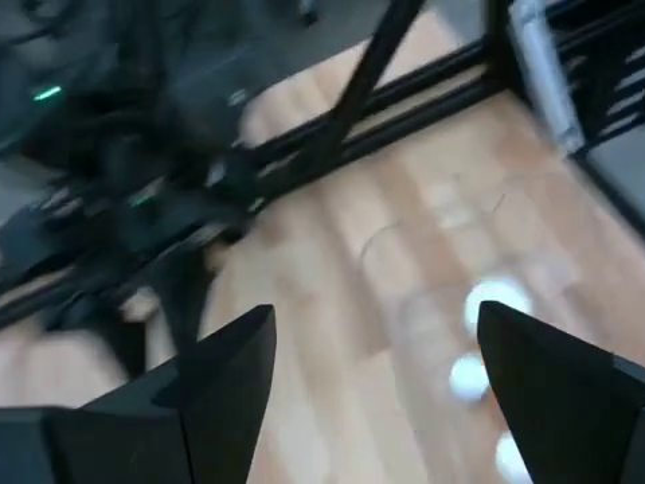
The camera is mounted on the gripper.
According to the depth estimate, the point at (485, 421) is 0.33m from the camera.
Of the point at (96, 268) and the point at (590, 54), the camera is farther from the point at (590, 54).
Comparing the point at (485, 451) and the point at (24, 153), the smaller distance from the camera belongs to the point at (24, 153).
